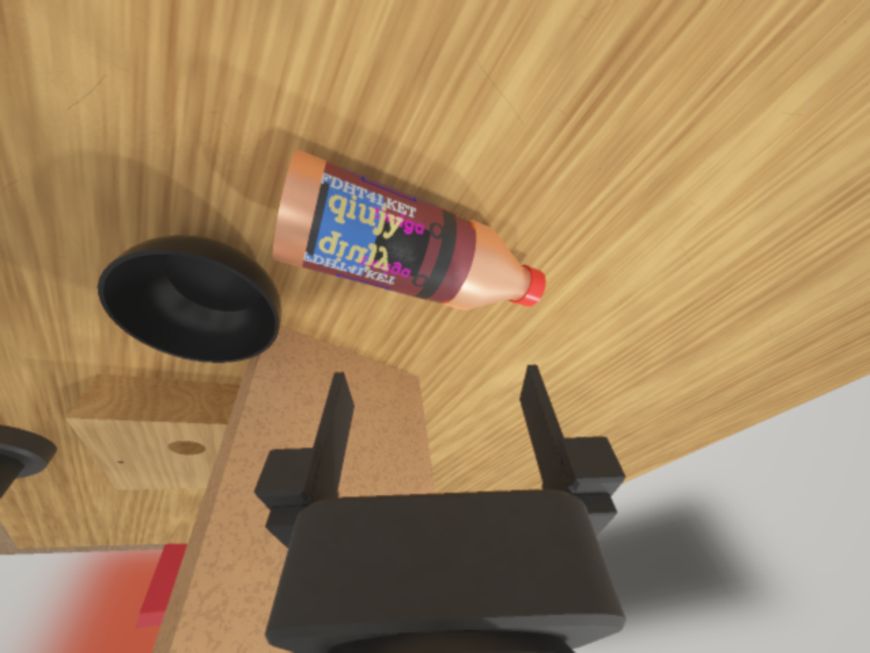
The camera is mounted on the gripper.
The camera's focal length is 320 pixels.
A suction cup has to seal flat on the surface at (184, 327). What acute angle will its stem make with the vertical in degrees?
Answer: 66
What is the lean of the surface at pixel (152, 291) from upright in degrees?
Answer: 36
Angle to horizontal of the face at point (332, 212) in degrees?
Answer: 36
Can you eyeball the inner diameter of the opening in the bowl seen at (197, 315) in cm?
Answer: 9.0
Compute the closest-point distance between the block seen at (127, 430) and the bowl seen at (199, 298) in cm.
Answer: 9.2
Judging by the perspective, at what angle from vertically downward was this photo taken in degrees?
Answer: 46
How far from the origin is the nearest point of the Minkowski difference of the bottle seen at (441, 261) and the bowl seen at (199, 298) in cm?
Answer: 1.9
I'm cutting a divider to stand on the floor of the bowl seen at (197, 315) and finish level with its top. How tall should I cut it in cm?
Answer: 3.7
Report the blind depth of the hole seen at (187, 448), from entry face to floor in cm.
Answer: 1.2
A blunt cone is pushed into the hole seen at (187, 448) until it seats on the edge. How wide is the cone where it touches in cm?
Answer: 3.1
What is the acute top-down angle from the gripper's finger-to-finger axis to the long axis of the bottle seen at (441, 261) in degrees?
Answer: 27
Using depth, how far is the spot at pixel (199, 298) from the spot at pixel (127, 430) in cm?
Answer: 15.0
